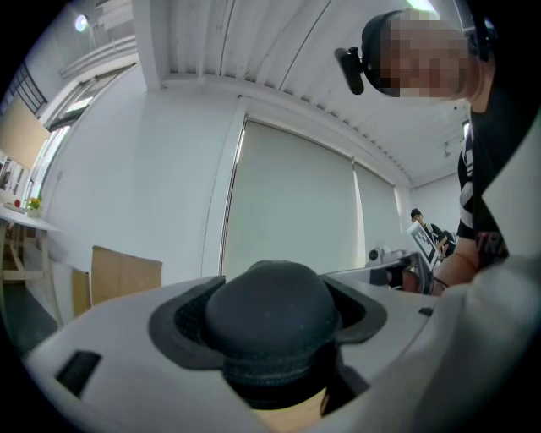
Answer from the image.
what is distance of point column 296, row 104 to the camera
around 1.17 m
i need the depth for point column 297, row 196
around 1.22 m
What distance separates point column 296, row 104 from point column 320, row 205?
around 1.19 m
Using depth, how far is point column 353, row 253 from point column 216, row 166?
around 1.69 m
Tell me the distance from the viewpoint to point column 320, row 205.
around 1.30 m
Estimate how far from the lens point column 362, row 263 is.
around 1.37 m
